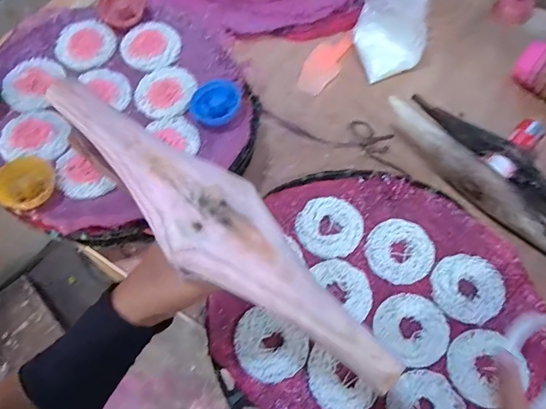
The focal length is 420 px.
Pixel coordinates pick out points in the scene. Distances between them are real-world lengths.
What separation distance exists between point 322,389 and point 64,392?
24.8 centimetres

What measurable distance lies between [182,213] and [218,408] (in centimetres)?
119.5

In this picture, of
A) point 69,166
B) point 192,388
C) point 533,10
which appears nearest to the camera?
point 69,166

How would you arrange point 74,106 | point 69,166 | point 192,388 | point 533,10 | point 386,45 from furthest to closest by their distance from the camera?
point 192,388, point 533,10, point 386,45, point 69,166, point 74,106

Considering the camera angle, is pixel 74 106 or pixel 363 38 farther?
pixel 363 38

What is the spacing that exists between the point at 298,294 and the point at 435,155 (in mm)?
367

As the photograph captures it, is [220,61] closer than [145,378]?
Yes

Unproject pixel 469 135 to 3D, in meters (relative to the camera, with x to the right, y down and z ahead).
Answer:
(0.261, -0.092, 0.557)

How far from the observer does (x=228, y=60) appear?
571mm

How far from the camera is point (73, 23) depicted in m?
0.595

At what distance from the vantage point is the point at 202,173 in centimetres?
27.4

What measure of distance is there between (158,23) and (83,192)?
0.275 meters

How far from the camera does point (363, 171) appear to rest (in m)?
0.564

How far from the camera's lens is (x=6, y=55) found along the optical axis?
568mm

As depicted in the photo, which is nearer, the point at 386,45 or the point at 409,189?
the point at 409,189

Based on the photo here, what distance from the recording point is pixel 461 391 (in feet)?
1.480

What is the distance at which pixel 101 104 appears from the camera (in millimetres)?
280

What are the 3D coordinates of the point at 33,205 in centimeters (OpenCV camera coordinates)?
(-25.8, 0.1, 45.6)

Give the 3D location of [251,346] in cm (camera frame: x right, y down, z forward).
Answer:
(-2.3, 15.5, 46.2)

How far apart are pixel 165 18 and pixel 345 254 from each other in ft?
1.369

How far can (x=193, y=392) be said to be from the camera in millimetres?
1312

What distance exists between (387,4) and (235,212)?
1.636 feet

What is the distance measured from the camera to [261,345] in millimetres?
464
